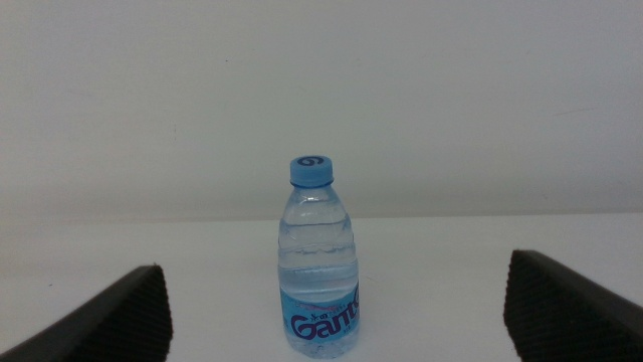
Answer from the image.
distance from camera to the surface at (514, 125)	24.1 in
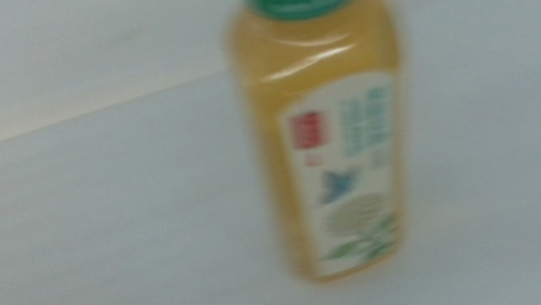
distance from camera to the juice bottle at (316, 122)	9.3 in
